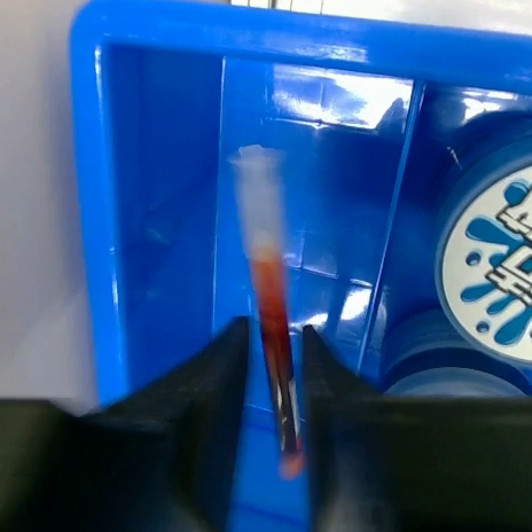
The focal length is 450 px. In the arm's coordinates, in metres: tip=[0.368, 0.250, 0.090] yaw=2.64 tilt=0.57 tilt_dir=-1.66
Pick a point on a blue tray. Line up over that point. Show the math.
Blue tray: pixel (268, 36)
Spot straight below the gripper: (316, 262)
Offset right in the picture ~ 0.004 m
Offset up in the picture ~ 0.084 m
Picture right, in the arm's axes = (cos(yaw), sin(yaw)) = (cos(2.64), sin(2.64)) = (-0.877, 0.481)
Picture up, in the arm's axes = (-sin(yaw), cos(yaw)) = (-0.481, -0.877)
Move = offset right * picture right + offset up * picture up = 0.004 * (-0.877, 0.481) + 0.084 * (-0.481, -0.877) = (-0.044, -0.072) m
New position = tip + move = (0.368, 0.250) + (-0.044, -0.072) = (0.324, 0.178) m
Distance to move = sqrt((-0.044)**2 + (-0.072)**2) = 0.084 m
Lined up before moving (within 0.02 m)? 0.084 >= 0.02, so no
